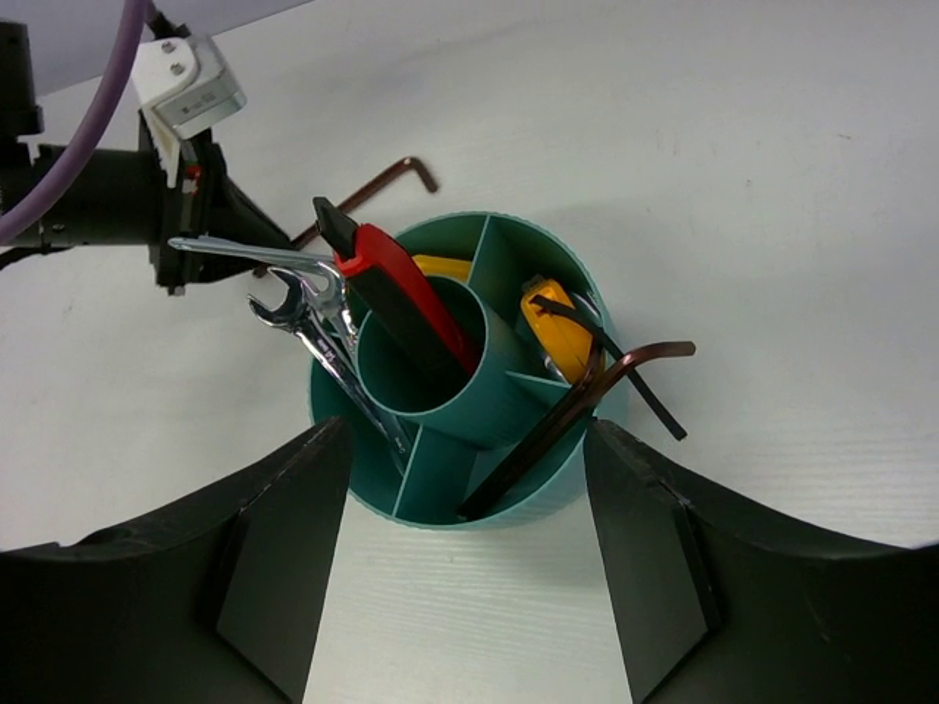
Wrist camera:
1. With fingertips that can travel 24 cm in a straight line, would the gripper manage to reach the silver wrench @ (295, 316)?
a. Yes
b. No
a
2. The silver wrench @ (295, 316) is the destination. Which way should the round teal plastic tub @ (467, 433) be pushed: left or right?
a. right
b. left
b
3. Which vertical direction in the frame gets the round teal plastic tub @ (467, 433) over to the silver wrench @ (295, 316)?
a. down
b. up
b
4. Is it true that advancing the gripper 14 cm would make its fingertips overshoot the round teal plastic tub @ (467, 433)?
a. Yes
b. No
a
